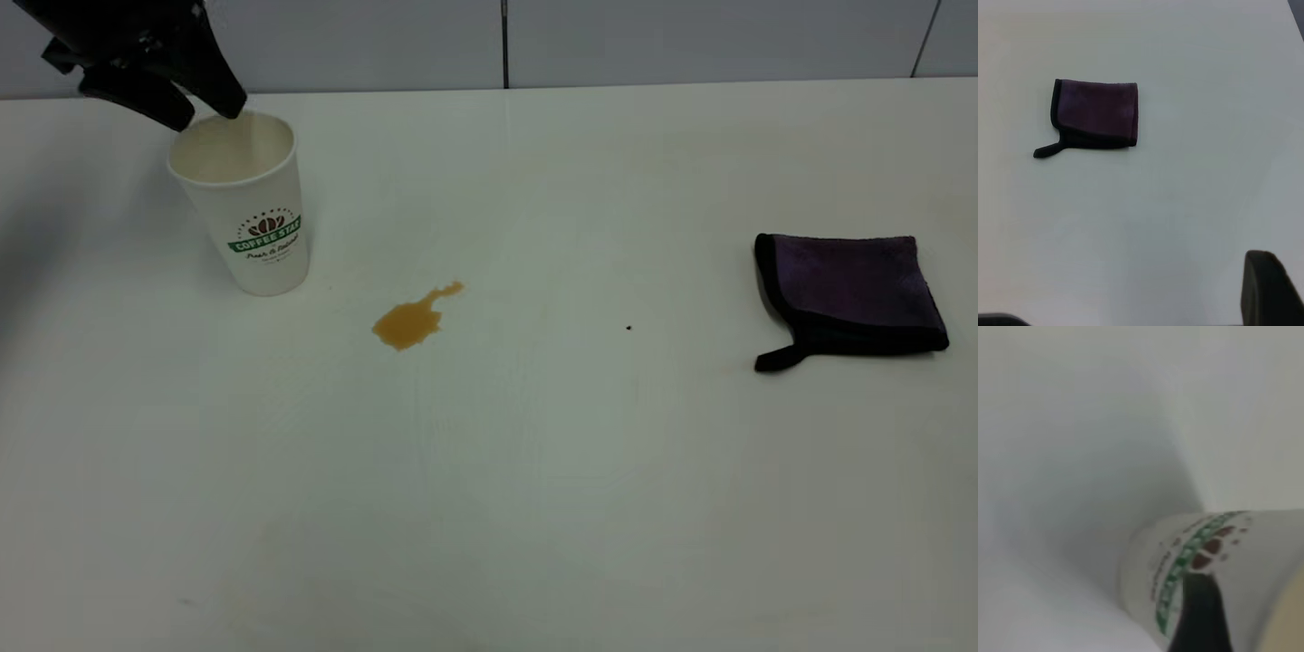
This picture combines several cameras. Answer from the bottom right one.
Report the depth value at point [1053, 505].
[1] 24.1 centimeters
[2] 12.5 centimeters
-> 1
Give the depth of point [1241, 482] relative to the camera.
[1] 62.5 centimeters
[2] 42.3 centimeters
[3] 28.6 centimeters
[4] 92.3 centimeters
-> 3
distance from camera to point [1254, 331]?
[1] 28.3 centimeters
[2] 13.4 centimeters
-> 1
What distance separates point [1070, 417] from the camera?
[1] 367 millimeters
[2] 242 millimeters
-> 2
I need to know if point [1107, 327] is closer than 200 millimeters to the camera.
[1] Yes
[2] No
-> 2
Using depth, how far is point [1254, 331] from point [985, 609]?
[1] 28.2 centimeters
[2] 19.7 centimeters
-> 2
